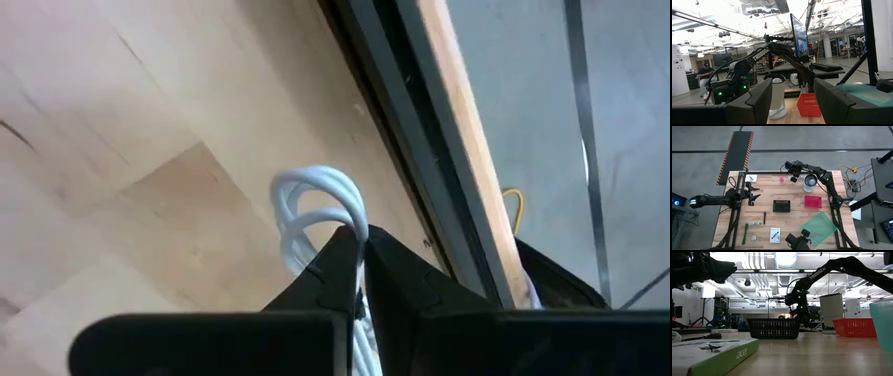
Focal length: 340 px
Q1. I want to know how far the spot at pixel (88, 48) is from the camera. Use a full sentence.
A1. The distance from the camera to the spot at pixel (88, 48) is 0.088 m.

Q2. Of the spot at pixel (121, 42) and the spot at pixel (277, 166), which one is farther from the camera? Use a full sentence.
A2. Of the two, the spot at pixel (277, 166) and the spot at pixel (121, 42), the farther is the spot at pixel (277, 166).

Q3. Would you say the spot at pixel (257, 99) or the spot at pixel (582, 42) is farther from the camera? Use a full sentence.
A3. As for the spot at pixel (257, 99) and the spot at pixel (582, 42), the farther away is the spot at pixel (582, 42).

